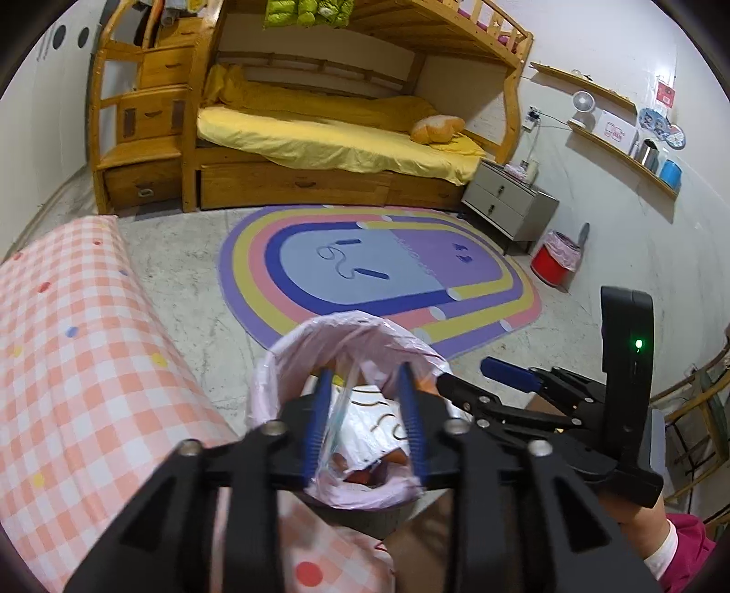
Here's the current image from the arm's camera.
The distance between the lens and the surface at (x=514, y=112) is 140 cm.
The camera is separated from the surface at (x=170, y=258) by 77 cm.
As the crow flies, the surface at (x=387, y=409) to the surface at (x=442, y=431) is 34 cm.
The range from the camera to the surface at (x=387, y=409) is 40 cm.
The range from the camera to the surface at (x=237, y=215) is 104 cm.
